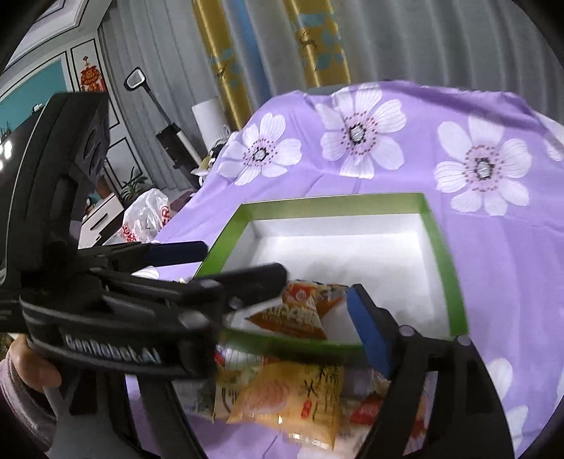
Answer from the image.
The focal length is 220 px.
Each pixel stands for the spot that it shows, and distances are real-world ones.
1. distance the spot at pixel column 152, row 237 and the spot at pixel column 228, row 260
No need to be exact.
61 centimeters
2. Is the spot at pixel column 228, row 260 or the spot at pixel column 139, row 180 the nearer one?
the spot at pixel column 228, row 260
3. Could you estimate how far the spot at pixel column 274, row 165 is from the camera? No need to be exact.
57 centimeters
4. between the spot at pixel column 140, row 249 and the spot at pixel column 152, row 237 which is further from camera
the spot at pixel column 152, row 237
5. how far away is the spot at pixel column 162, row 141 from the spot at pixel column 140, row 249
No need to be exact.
127 centimeters
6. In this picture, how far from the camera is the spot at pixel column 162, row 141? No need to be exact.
108 centimeters
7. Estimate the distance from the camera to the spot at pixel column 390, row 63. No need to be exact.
56 centimeters
